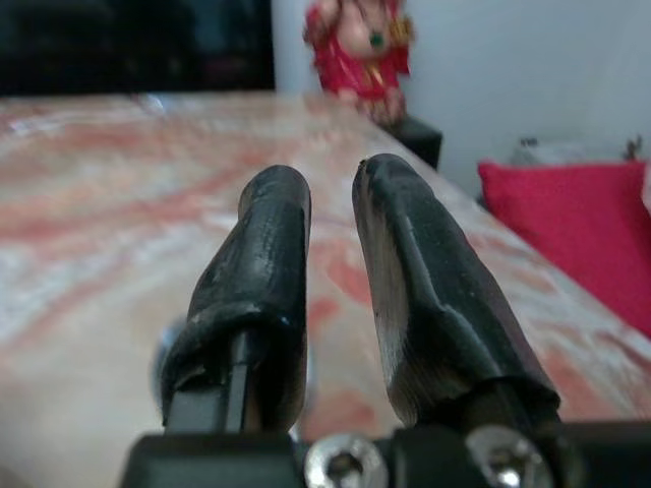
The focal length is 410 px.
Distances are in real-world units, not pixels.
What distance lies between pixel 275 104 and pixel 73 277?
689 mm

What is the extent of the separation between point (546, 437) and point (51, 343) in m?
0.249

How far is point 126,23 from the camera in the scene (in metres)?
0.852

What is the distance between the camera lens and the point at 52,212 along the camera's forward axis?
359mm

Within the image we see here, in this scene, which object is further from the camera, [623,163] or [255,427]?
[623,163]

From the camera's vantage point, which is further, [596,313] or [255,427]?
[596,313]

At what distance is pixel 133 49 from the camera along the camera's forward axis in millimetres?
871

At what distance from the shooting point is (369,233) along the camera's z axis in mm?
88

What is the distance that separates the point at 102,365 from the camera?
0.211 meters

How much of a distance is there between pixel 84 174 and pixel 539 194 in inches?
31.88

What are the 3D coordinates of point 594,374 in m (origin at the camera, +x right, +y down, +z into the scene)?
(0.150, 0.077, 0.225)

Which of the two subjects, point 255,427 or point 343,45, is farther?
point 343,45

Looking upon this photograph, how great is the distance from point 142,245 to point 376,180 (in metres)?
0.280

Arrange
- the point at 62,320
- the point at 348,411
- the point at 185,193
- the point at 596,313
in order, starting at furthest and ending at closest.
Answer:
the point at 185,193
the point at 596,313
the point at 62,320
the point at 348,411

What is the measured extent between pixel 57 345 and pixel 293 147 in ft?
1.326

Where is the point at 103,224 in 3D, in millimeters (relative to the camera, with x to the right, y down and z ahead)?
(-192, -12, 347)

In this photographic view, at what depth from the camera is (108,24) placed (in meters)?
0.846

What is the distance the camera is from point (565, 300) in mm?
285

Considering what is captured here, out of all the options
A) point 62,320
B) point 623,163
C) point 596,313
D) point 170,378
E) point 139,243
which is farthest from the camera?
point 623,163

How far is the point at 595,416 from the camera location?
0.658 feet

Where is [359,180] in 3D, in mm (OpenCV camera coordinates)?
(8, -14, 98)

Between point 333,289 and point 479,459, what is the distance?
21.8 centimetres

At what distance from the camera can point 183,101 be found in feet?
2.744
